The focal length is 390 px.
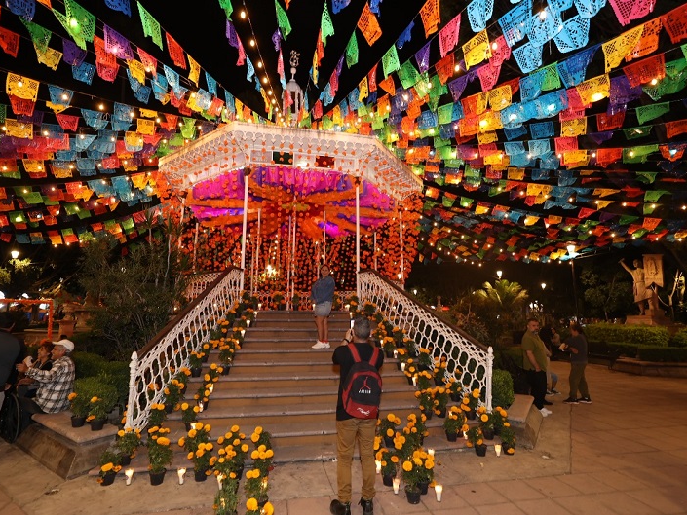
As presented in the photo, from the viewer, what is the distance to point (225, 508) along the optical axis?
345 centimetres

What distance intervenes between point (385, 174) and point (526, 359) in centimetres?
585

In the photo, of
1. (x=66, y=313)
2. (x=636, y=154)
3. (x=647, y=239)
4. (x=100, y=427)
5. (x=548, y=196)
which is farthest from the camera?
(x=66, y=313)

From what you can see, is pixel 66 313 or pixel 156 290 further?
pixel 66 313

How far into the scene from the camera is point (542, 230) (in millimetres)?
20169

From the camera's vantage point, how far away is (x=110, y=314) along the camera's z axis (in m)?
7.53

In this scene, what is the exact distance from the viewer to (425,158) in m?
11.8

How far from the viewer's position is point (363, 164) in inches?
405

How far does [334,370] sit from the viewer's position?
5.81 meters

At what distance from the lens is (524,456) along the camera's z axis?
18.7 feet

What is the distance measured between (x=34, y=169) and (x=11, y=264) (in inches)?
693

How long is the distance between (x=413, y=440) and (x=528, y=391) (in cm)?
506

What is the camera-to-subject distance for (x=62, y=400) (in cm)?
592

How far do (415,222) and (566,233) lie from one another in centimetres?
900

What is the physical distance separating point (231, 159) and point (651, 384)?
14.7 m

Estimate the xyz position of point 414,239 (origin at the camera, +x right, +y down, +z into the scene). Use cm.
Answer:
(268, -71, 1493)

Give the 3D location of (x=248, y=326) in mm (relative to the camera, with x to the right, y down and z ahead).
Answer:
(-2014, 1467, 8277)

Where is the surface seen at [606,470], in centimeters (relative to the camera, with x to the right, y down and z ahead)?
(346, 281, 526)

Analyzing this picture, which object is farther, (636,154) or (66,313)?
(66,313)

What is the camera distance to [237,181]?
11024mm

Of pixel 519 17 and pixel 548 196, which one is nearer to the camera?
pixel 519 17

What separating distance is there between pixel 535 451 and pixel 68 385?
23.5 feet

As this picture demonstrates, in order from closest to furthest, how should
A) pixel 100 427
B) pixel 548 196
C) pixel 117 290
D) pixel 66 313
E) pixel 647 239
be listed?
pixel 100 427
pixel 117 290
pixel 548 196
pixel 647 239
pixel 66 313
